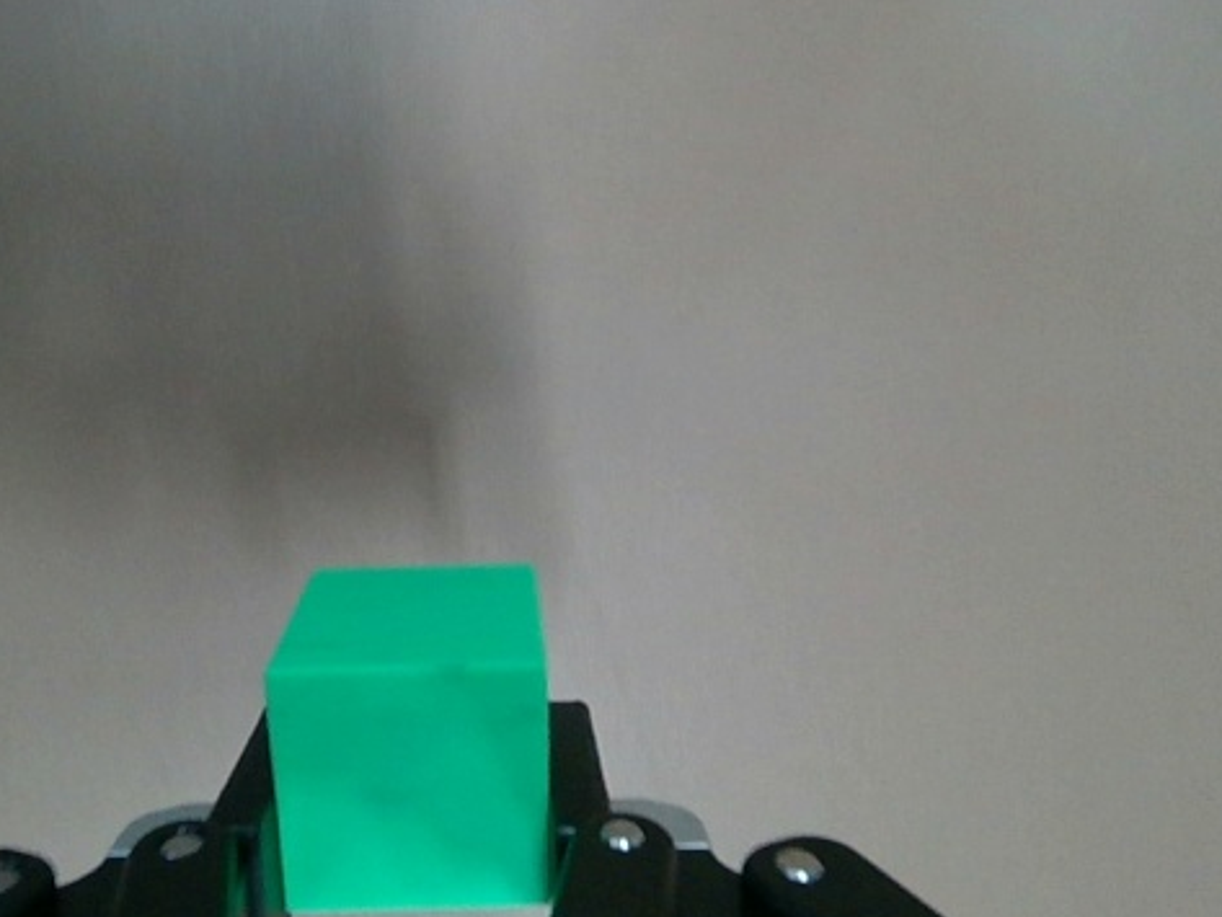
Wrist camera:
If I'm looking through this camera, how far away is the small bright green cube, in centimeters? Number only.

12.1

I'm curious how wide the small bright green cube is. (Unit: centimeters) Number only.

3.4

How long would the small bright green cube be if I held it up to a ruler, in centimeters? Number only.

4.8

